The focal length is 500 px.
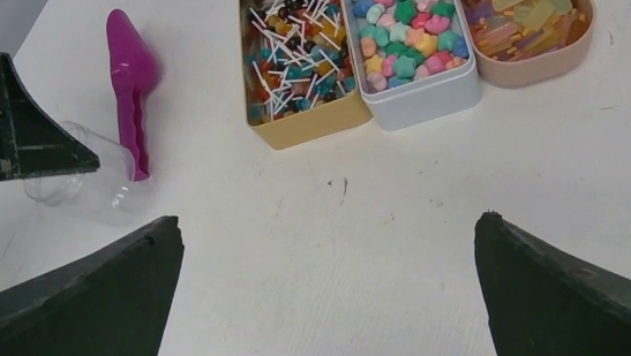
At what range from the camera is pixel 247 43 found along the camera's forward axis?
0.53 m

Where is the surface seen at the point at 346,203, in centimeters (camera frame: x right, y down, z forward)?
(2.9, 2.3, 45.7)

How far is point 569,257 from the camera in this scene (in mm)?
109

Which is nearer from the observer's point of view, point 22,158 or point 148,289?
point 148,289

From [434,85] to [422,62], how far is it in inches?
2.70

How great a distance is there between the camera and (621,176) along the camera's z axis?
0.37 metres

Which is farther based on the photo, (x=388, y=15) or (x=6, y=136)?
(x=388, y=15)

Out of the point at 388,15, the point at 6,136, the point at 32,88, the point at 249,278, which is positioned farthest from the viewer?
the point at 32,88

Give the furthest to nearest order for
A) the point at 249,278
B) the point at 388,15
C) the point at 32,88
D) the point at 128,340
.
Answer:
the point at 32,88, the point at 388,15, the point at 249,278, the point at 128,340

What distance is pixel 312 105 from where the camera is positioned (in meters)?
0.49

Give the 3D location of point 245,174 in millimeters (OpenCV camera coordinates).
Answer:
(-72, -4, 515)

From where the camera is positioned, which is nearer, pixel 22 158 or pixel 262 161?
pixel 22 158

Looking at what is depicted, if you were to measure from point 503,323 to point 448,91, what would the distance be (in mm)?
318

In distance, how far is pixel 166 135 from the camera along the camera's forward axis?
0.58 meters

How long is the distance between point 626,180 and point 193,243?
39.1cm

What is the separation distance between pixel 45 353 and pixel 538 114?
418mm

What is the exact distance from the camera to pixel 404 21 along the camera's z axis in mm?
483

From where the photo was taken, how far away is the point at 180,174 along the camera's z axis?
54.9 centimetres

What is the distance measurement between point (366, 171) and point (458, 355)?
177 millimetres

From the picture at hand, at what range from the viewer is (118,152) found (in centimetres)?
54.2

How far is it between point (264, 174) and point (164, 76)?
0.711ft

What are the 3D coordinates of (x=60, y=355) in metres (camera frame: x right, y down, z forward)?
(-0.043, 0.030, 0.085)

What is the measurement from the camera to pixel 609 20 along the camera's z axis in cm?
42.4
